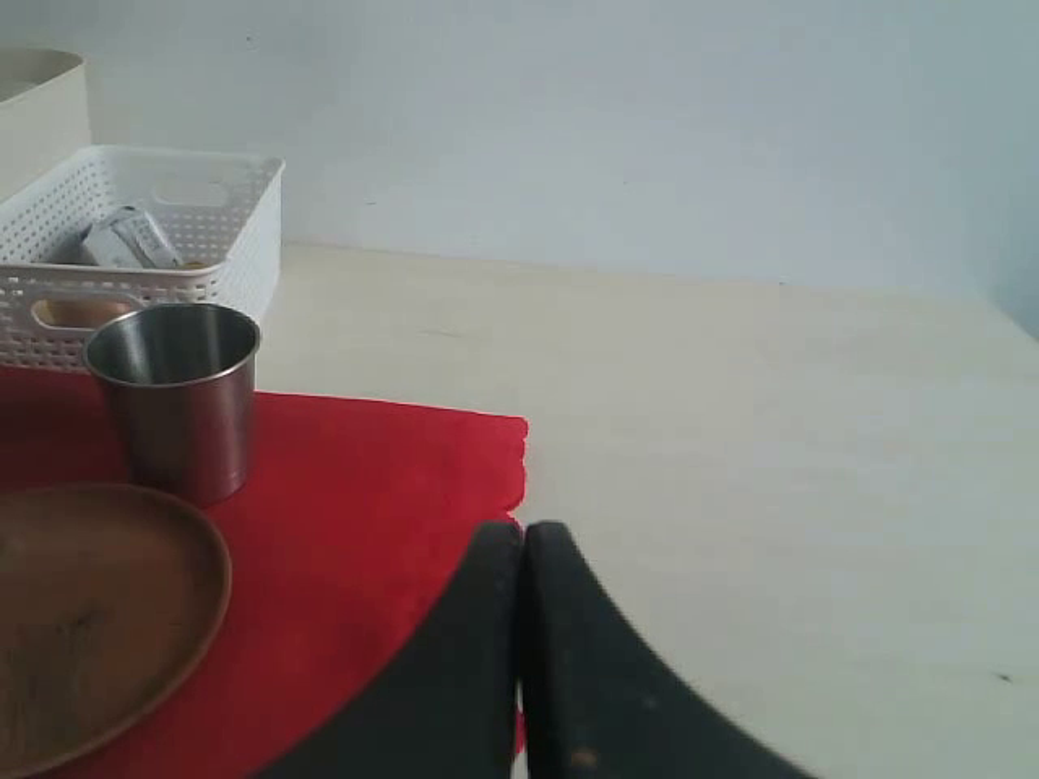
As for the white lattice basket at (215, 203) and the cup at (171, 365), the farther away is the white lattice basket.
